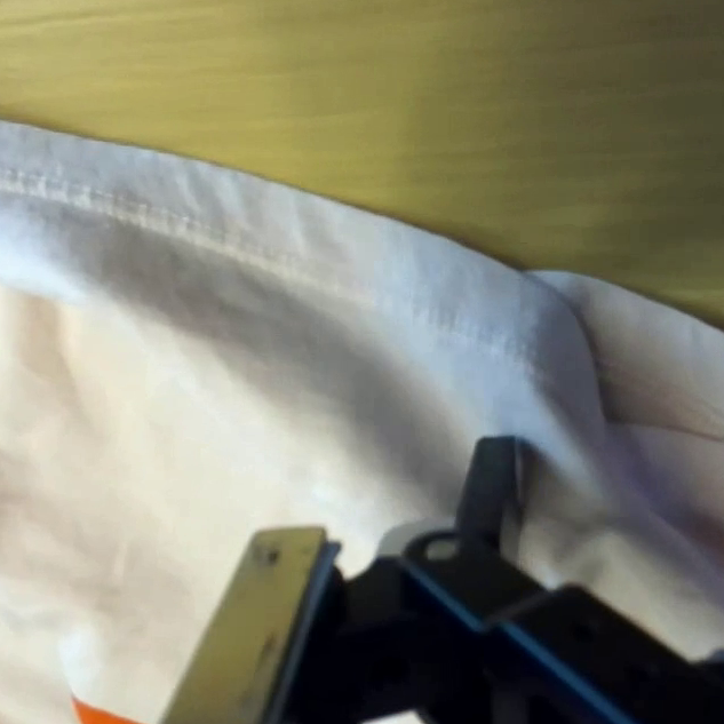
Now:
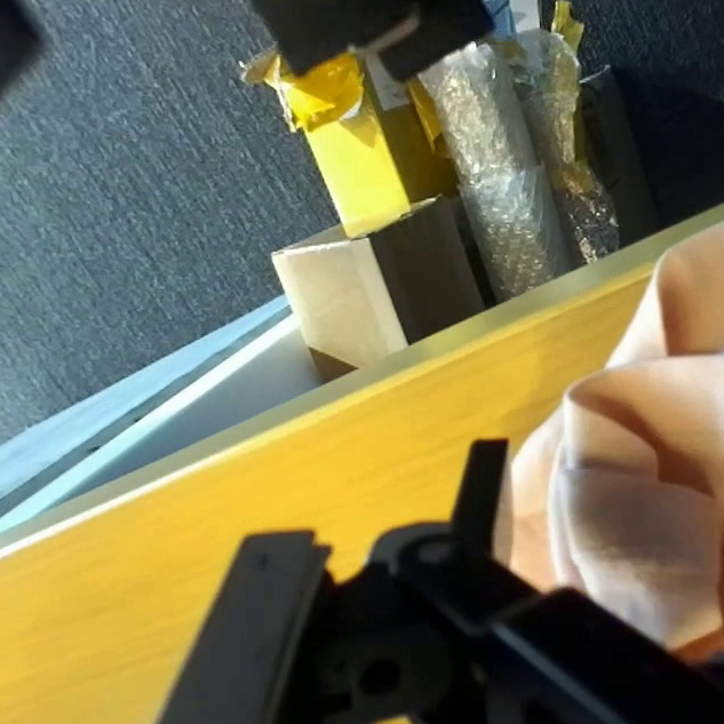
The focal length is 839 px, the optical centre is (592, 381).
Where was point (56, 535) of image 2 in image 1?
out of view
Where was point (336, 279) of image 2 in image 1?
out of view
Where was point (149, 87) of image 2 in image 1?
out of view
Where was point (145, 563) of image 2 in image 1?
out of view
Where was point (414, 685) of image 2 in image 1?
on the gripper
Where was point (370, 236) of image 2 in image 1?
out of view
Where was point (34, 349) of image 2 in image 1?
out of view
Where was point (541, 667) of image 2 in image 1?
on the gripper
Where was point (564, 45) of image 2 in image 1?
out of view
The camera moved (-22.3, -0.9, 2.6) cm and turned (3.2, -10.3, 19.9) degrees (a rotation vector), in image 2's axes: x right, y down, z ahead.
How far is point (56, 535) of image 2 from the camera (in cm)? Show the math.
Match in image 1: out of view, so can't triangulate
Estimated depth ≈ 26.4 cm
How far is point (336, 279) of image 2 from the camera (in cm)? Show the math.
Match in image 1: out of view, so can't triangulate
Estimated depth ≈ 58.6 cm
